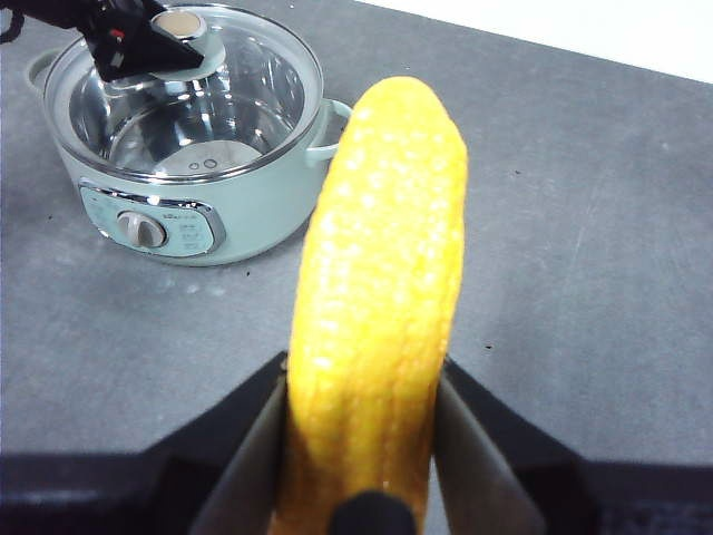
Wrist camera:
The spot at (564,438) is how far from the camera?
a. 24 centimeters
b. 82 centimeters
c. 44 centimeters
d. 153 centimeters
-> c
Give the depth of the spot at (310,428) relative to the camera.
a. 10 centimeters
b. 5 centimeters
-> a
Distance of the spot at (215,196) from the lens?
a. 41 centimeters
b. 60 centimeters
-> a
